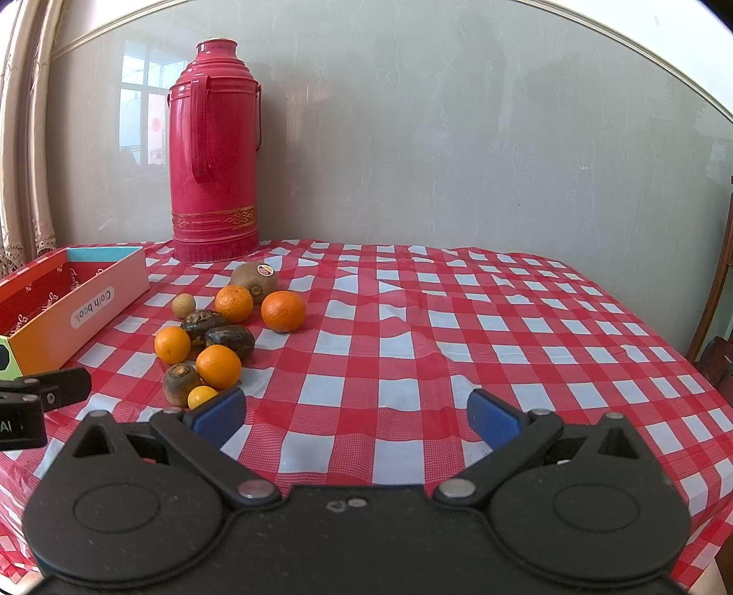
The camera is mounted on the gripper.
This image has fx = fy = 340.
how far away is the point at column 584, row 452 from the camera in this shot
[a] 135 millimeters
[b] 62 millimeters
b
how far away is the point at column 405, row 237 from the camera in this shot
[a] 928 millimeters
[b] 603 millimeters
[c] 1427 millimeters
b
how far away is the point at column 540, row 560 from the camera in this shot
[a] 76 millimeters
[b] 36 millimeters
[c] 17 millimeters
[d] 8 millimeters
b
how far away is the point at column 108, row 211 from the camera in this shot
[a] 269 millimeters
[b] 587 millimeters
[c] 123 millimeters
b
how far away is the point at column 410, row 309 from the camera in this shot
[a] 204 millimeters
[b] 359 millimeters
b
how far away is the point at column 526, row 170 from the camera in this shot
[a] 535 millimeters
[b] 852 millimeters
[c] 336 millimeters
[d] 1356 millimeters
a
